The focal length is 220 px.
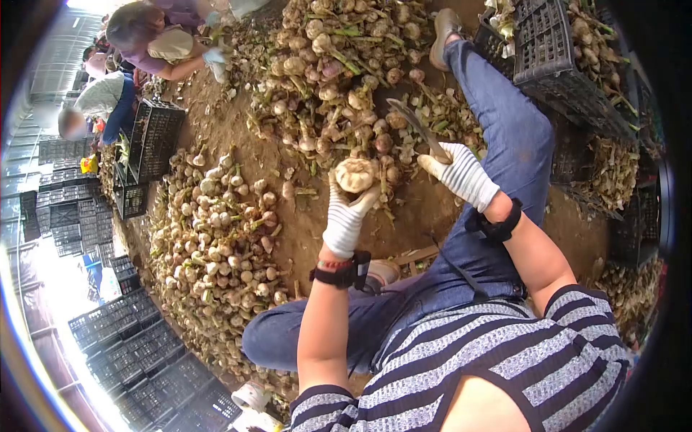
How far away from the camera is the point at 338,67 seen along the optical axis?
0.495 metres

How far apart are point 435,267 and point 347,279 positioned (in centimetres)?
19.0

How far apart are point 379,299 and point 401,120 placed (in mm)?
464

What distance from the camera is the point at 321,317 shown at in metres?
0.318

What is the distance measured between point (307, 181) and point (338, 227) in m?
0.423

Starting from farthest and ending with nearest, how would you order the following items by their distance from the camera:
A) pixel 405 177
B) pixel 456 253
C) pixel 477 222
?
pixel 405 177
pixel 456 253
pixel 477 222

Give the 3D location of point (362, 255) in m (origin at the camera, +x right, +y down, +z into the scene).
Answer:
(0.043, 0.080, 0.375)

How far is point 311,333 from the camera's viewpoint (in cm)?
31.1

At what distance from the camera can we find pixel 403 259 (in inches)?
25.08

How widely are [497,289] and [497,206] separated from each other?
14.9 cm

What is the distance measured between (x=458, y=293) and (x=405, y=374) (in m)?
0.180

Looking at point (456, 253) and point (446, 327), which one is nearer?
point (446, 327)

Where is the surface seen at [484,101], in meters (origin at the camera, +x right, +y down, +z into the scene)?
(0.320, -0.236, 0.359)

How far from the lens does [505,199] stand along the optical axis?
0.254 metres

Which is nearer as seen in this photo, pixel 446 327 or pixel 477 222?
pixel 446 327

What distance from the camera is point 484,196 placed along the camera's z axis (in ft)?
0.849

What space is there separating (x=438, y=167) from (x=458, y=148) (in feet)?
0.151

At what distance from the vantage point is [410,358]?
0.213 m

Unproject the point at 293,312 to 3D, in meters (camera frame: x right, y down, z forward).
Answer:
(-0.096, 0.229, 0.447)

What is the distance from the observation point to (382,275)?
595 mm

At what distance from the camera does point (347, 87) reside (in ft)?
1.980

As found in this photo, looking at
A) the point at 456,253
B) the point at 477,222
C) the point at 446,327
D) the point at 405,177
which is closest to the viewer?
the point at 446,327
